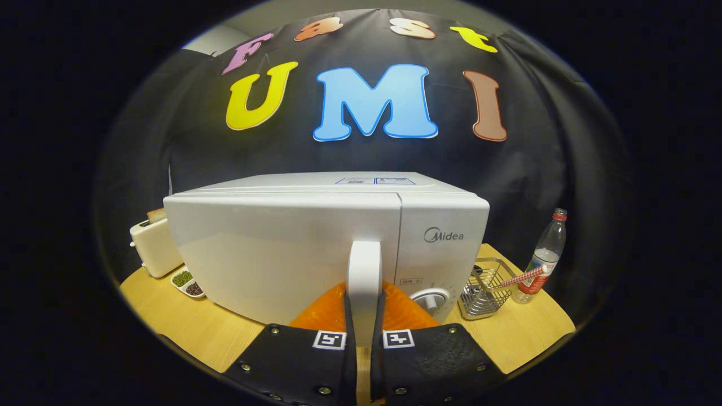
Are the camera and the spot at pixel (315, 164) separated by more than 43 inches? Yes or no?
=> no
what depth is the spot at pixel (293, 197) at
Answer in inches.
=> 4.8 inches
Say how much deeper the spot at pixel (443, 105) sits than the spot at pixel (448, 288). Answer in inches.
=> 10.8 inches
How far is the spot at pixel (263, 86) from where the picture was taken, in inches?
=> 17.0 inches
